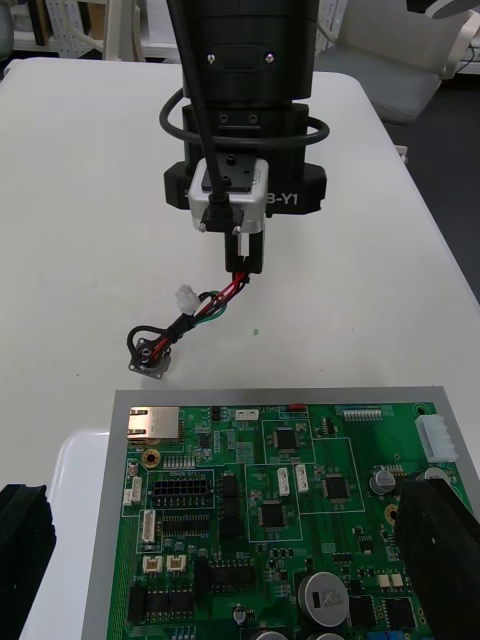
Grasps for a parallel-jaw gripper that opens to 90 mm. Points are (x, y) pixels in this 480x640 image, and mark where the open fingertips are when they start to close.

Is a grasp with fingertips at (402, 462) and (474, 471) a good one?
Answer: No

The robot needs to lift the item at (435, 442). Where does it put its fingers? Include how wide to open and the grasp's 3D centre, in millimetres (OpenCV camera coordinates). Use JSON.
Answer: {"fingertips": [[403, 442], [462, 438]], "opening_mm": 34, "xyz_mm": [106, 66, 209]}

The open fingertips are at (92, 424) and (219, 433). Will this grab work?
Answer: Yes

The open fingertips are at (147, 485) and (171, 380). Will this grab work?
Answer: Yes

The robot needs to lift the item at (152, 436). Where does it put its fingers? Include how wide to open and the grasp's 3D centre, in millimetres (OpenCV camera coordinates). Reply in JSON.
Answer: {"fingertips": [[151, 467], [159, 394]], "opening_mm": 38, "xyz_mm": [-41, 56, 201]}

